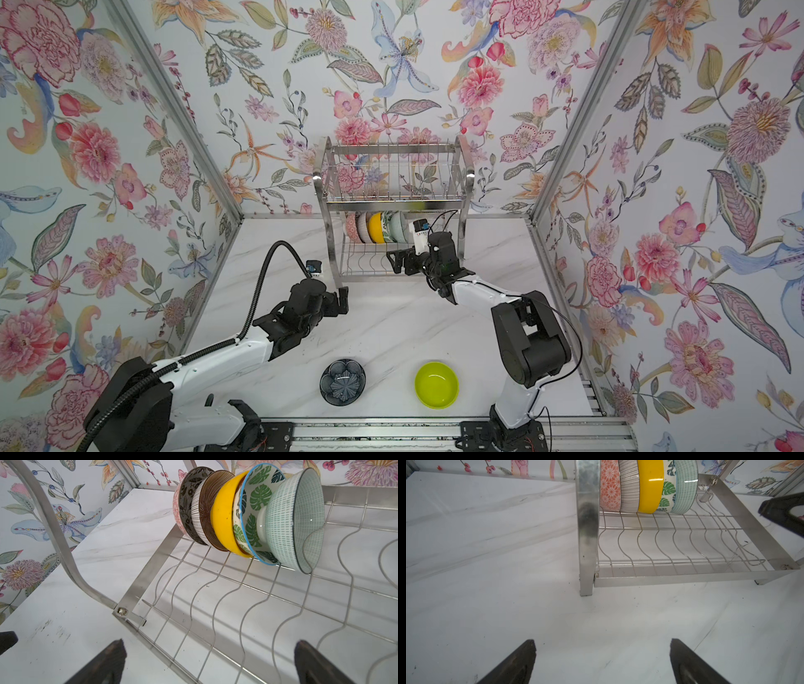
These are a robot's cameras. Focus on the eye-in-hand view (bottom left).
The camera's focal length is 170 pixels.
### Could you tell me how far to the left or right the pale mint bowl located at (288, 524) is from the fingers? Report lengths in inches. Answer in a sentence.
Laterally, the pale mint bowl located at (288, 524) lies away from the gripper tips by 2.9 in right.

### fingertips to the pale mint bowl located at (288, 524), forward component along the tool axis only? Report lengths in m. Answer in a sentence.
The fingertips would draw level with the pale mint bowl located at (288, 524) after a forward move of 0.098 m.

